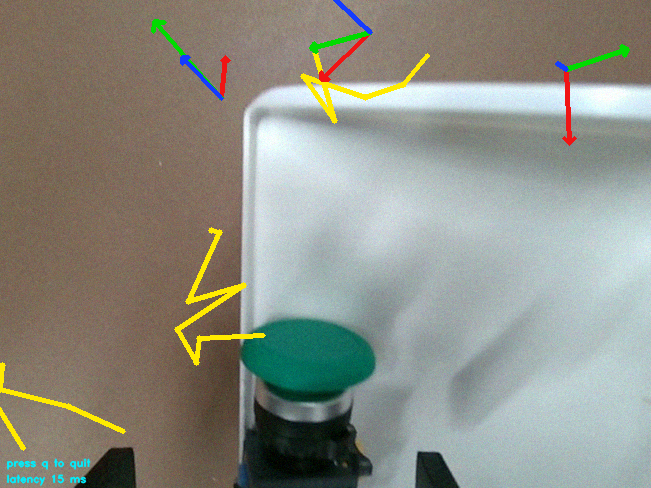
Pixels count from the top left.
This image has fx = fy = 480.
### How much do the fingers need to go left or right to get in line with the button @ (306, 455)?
The left/right gap between the gripper fingers and the button @ (306, 455) measures 0.009 m to the right.

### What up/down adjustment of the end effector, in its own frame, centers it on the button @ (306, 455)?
The up/down offset of the button @ (306, 455) from the tool axis, in the gripper's own frame, is 0.010 m up.

